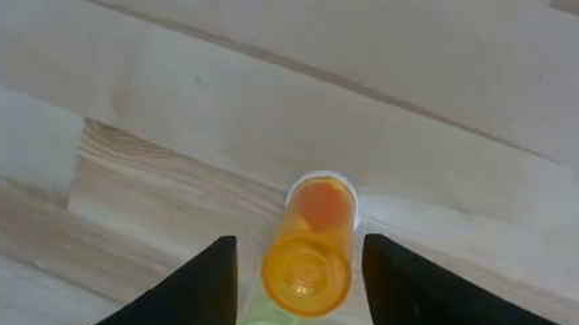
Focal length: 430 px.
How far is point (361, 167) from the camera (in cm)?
15.7
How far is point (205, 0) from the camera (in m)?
0.154
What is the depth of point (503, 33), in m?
0.136
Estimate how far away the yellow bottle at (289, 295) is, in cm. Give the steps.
Real span ≈ 1.9 cm
Edges: (258, 283), (332, 312)
Apparent span = √((332 - 258)² + (312 - 283)²) = 79 px
Depth = focal length × real span / apparent span = 430 × 1.9 / 79 = 10.3 cm
